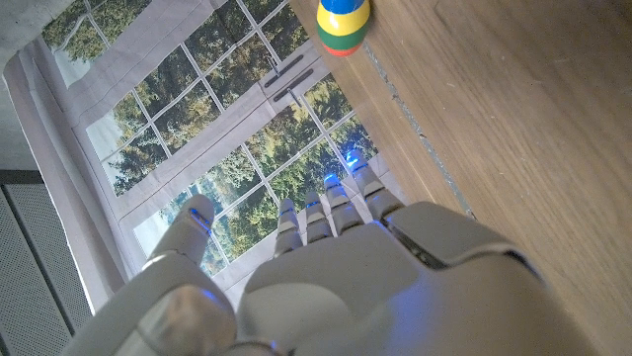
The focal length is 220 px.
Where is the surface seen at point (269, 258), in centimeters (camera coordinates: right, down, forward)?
(-10.7, 17.7, 56.4)

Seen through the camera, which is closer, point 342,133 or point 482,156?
point 482,156

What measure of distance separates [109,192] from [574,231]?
35.59 inches

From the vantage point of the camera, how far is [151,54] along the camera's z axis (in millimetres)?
636

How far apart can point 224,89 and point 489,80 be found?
597 millimetres

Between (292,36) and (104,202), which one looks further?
(104,202)

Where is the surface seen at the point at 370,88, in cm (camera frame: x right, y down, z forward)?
(9.7, -14.1, 35.8)

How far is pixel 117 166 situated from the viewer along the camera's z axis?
0.639 metres

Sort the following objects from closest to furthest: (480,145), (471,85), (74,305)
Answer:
(471,85) < (480,145) < (74,305)

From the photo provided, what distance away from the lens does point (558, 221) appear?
16.0 cm

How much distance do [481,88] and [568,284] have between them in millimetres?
172

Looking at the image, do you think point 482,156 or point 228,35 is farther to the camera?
point 228,35

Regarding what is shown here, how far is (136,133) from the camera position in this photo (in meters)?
0.636

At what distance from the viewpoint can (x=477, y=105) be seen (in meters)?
0.172

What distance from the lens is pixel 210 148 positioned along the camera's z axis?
60.0cm

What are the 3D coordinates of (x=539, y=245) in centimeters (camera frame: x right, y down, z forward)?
(19.9, 5.0, 19.3)

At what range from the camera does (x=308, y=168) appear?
56.3cm

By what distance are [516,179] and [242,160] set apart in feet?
1.770

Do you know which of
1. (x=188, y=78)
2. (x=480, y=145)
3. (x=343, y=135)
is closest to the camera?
(x=480, y=145)

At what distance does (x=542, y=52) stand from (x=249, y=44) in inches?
24.52

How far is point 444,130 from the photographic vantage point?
22.9cm

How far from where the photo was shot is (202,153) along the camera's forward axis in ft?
1.978

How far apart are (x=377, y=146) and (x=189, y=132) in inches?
19.92
